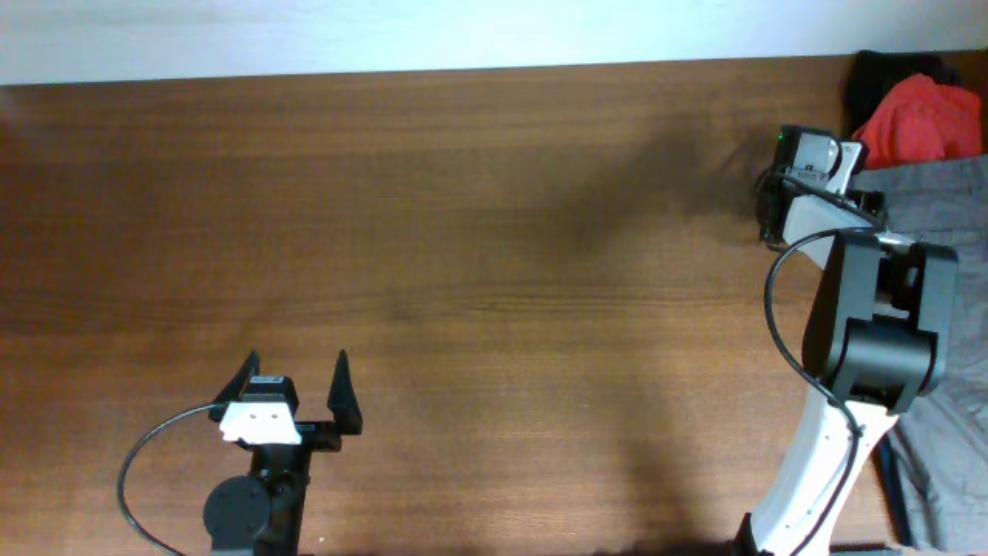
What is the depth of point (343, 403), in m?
0.701
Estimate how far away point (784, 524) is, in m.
0.655
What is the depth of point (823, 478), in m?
0.622
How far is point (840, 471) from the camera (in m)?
0.617
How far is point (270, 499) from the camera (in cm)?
59.8
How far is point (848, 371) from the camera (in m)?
0.566
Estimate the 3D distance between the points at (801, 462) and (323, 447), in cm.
46.2
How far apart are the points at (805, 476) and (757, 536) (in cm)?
9.6
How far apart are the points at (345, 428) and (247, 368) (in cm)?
12.3
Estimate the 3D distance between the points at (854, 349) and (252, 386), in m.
0.588
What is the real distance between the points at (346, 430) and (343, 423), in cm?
2.2
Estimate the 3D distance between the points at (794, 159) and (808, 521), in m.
0.405
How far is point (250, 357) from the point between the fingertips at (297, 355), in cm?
4.9
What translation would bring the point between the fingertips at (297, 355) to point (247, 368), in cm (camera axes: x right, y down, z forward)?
-4.8, 1.1, -1.6
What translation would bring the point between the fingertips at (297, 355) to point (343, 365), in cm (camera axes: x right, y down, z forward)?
5.4, 0.8, -1.5
